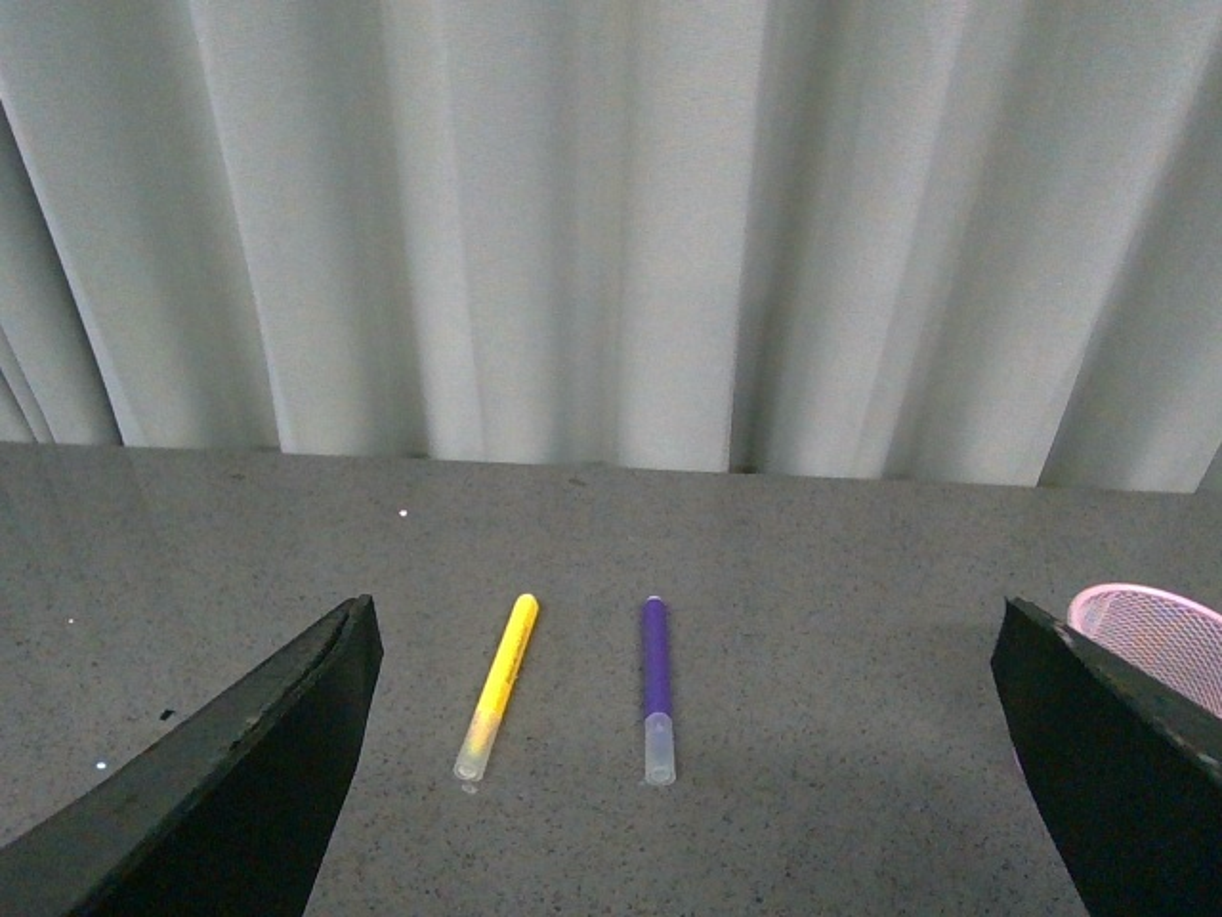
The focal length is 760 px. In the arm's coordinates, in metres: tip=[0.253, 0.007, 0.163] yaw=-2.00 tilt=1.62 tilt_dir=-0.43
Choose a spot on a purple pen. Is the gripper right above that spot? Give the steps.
Purple pen: pixel (653, 684)
Going straight down, the gripper lands: below the picture
Error right in the picture ≈ 0.023 m
Error up in the picture ≈ 0.255 m
Picture right, in the arm's axes = (cos(yaw), sin(yaw)) = (cos(-2.00), sin(-2.00)) = (-0.416, -0.909)
Picture up, in the arm's axes = (-sin(yaw), cos(yaw)) = (0.909, -0.416)
Move = error right × picture right + error up × picture up = 0.023 × (-0.416, -0.909) + 0.255 × (0.909, -0.416) = (0.222, -0.127) m
Target = tip + move = (0.253, 0.007) + (0.222, -0.127) = (0.475, -0.120) m
Length of the move = √(0.222² + (-0.127)²) = 0.256 m
Lined up (within 0.02 m)? 0.256 ≥ 0.02, so no
